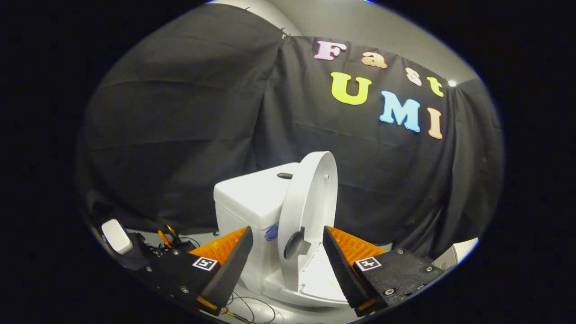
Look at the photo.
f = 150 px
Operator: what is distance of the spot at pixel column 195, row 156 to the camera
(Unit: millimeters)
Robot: About 751 millimeters from the camera.
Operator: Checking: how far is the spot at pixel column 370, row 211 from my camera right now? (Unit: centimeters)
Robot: It's 94.2 centimeters away.
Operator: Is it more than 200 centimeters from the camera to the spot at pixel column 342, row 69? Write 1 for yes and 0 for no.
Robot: 0
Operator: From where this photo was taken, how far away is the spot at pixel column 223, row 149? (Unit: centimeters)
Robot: It's 89.1 centimeters away.
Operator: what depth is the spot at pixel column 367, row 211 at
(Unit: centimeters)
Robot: Roughly 94.8 centimeters from the viewpoint.
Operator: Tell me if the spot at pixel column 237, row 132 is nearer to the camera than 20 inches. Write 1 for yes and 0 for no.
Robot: 0
